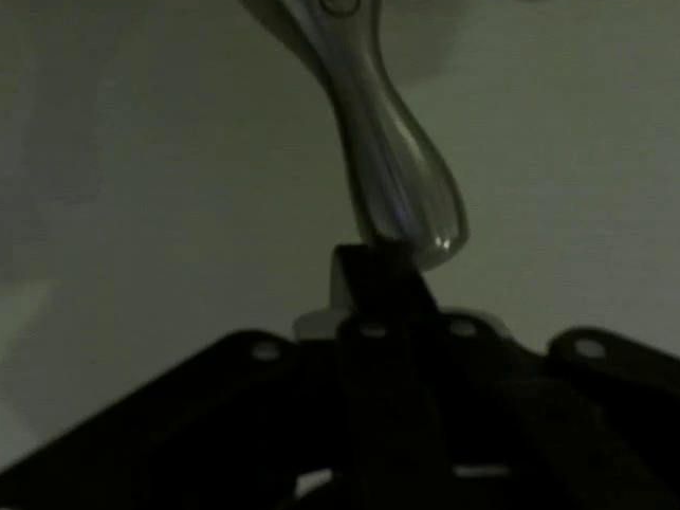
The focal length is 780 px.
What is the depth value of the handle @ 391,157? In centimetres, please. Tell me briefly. Maybe 18.4cm.
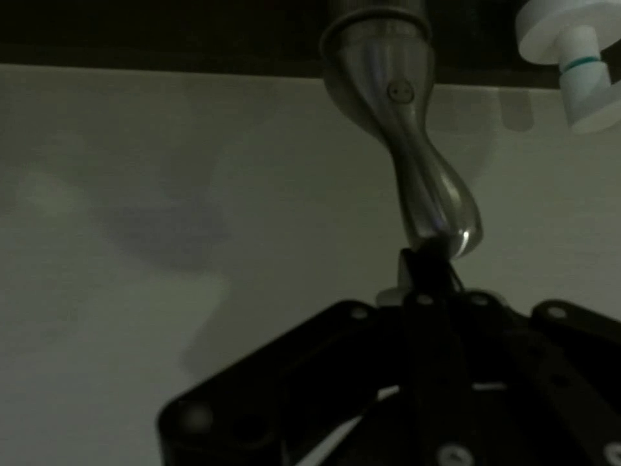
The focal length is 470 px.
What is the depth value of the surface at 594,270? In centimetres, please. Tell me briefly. Maybe 31.7cm.
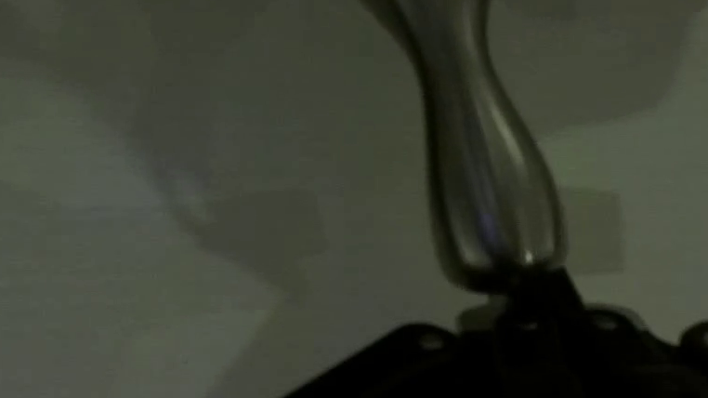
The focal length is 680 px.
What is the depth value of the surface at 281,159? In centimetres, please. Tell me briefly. Maybe 26.0cm.
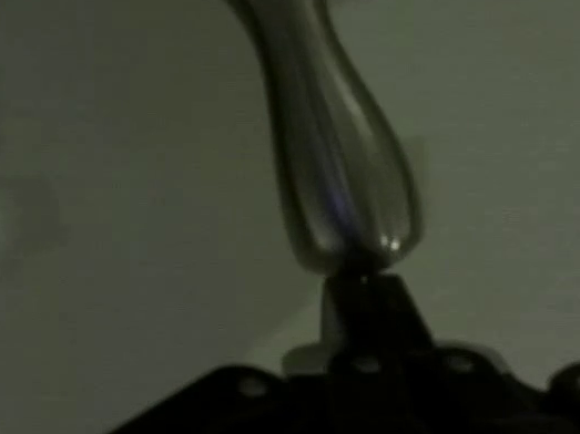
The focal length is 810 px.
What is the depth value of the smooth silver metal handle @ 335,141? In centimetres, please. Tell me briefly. Maybe 15.2cm.
